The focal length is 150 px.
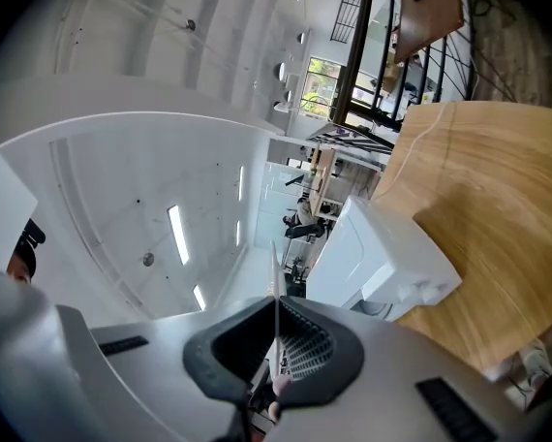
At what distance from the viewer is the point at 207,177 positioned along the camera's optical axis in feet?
13.562

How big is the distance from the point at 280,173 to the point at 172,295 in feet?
17.465

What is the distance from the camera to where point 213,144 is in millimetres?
3887

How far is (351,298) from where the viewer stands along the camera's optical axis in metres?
0.268

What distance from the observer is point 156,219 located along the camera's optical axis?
98.80 inches

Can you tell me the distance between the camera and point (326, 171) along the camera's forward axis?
1.903m

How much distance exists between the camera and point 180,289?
11.939ft

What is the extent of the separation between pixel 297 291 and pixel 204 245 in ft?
12.201

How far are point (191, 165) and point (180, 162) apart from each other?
405 mm

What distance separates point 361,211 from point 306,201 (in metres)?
2.928

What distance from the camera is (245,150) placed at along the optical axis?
201.03 inches

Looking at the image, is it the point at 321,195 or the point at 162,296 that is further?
the point at 162,296

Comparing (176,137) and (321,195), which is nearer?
(321,195)

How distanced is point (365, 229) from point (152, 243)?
11.630ft

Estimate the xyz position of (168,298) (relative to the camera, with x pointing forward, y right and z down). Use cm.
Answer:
(310.8, -285.9, 201.4)

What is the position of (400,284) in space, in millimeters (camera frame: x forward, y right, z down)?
(185, 207, 104)

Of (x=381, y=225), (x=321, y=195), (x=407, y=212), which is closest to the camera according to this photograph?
(x=381, y=225)

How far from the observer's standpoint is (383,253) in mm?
210

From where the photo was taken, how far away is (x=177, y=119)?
2283 mm

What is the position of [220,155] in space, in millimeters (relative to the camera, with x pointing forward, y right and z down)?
(4482, -1839, -2168)

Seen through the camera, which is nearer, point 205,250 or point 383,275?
point 383,275

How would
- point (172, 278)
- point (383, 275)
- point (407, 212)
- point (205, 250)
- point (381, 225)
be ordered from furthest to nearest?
point (205, 250)
point (172, 278)
point (407, 212)
point (381, 225)
point (383, 275)

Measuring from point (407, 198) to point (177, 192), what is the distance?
12.525 ft
